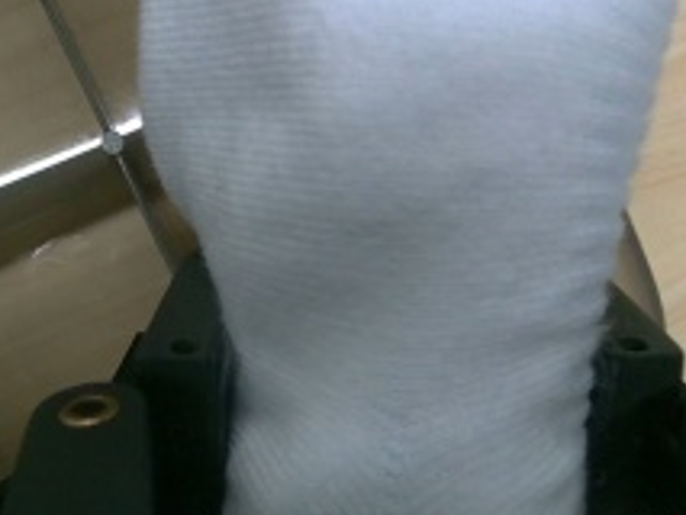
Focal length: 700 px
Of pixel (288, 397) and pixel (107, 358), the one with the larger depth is pixel (107, 358).
